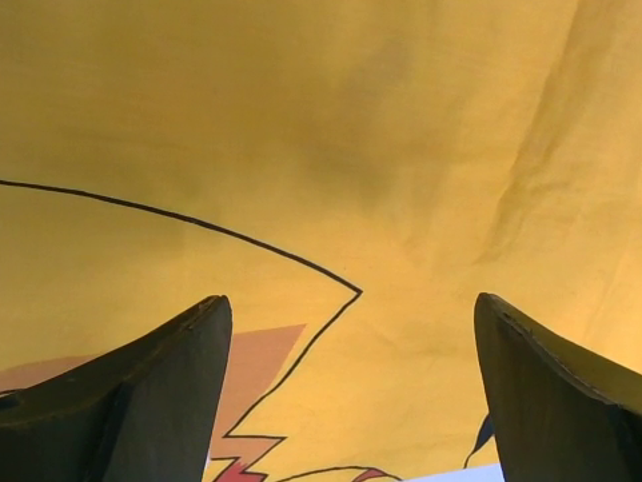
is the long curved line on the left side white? no, that curved line is black.
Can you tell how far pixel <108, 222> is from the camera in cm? 15.3
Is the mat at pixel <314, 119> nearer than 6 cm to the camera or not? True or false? False
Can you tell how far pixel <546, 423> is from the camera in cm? 9.0
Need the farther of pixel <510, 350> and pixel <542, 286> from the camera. pixel <542, 286>
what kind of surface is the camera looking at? it's a mostly yellow-orange, slightly creased surface with a cartoon-like printed design.
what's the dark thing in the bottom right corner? one of the gripper's fingers
